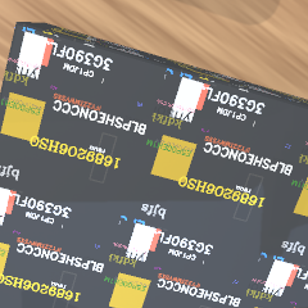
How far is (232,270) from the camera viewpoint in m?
0.191

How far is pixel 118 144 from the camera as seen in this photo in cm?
17.7

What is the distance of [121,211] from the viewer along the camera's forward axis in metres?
0.182

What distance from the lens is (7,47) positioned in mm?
261

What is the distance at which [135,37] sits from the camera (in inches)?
10.49

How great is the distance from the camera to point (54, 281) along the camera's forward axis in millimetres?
185
